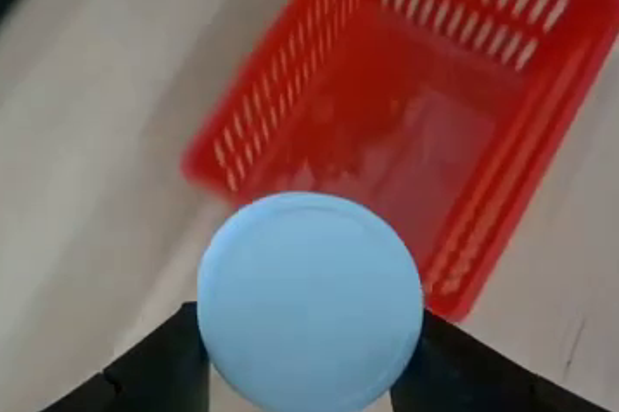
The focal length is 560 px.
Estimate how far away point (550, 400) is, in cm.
6.6
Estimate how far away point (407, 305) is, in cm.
8.4
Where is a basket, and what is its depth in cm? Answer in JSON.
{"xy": [400, 104], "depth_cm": 26.5}
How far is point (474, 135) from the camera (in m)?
0.258
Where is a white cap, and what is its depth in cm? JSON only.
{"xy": [312, 300], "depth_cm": 8.4}
